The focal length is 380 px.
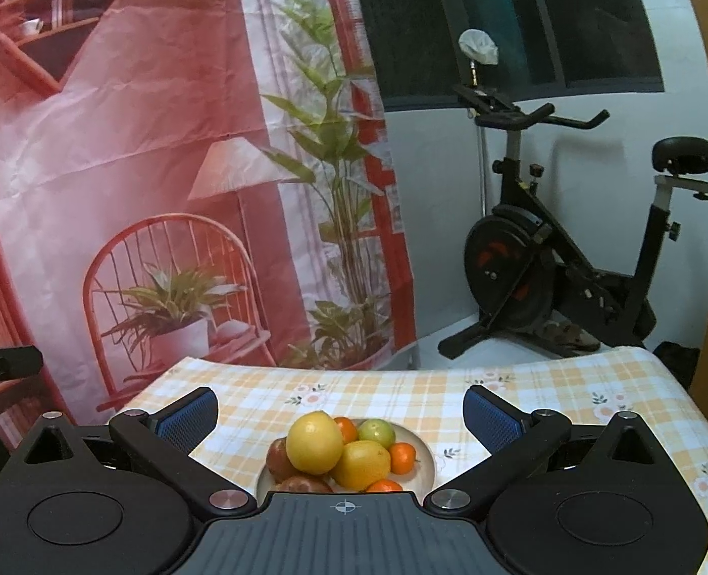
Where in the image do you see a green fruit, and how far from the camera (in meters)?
(376, 432), 0.394 meters

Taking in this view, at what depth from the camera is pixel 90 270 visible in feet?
2.057

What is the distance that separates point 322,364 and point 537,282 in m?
0.815

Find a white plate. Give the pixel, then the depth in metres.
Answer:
(426, 467), 0.364 metres

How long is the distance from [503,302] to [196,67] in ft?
4.311

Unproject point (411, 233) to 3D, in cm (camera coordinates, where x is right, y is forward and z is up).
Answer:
(23.5, 151.6, 21.8)

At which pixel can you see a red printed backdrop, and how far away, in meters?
[131, 174], 0.649 meters

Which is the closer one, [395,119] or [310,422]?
[310,422]

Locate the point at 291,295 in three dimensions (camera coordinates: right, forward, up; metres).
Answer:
(-0.159, 0.946, -0.020)

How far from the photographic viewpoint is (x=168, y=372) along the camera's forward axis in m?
0.700

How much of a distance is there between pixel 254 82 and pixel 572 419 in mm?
909

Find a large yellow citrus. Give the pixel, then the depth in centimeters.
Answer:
(314, 442), 32.7 centimeters

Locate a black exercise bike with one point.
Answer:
[560,270]

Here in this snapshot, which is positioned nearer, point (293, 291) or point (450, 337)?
point (293, 291)

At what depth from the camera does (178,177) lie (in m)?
0.715

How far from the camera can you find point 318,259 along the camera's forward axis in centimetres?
97.7

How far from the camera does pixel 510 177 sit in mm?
1223

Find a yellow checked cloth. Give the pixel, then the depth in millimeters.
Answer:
[408, 396], 521 millimeters

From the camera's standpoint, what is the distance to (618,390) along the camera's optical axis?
1.337ft

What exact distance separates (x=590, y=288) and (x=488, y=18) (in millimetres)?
1458

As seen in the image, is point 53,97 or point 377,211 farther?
point 377,211

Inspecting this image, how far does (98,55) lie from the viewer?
53.5cm

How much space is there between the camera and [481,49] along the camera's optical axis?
54.56 inches
